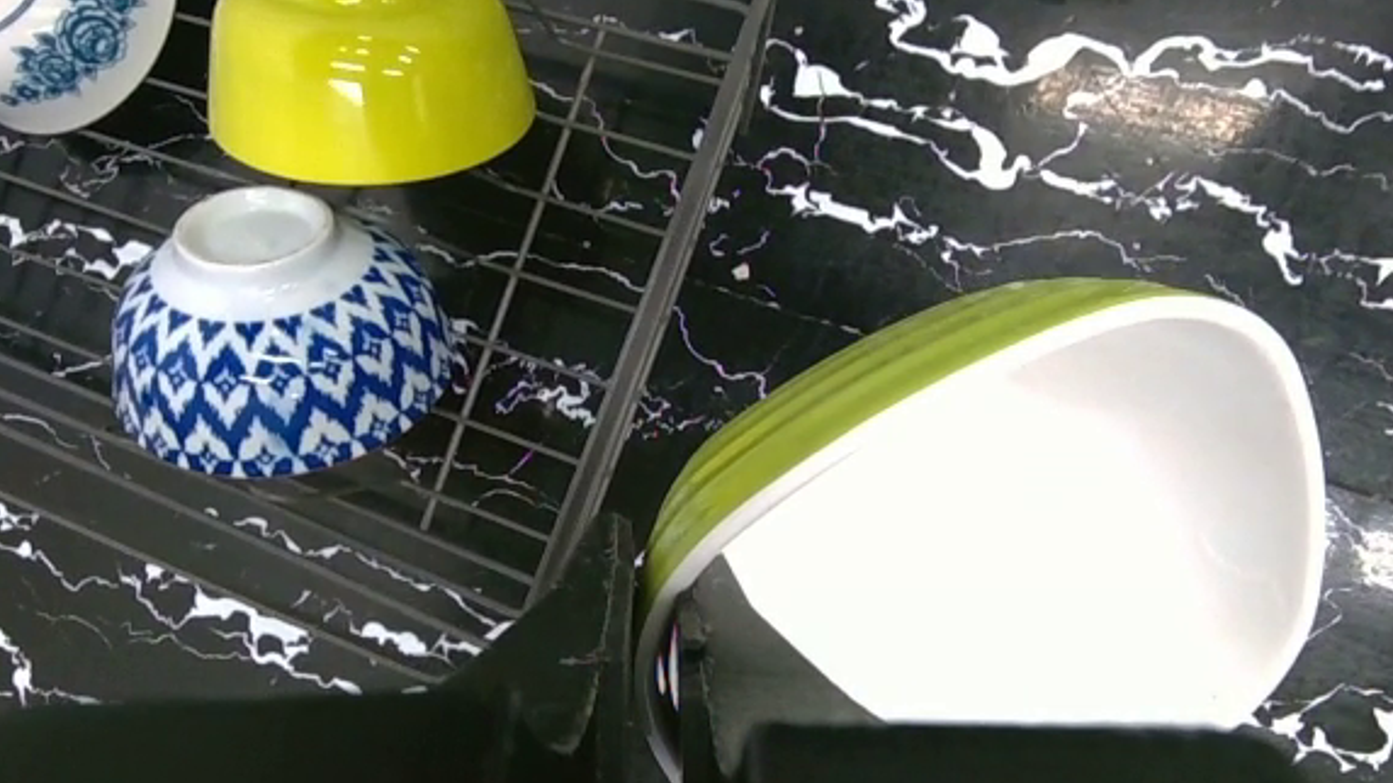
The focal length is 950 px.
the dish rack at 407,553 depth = 38 centimeters
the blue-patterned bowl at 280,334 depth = 29 centimeters
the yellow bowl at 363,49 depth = 29 centimeters
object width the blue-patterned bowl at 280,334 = 11 centimeters
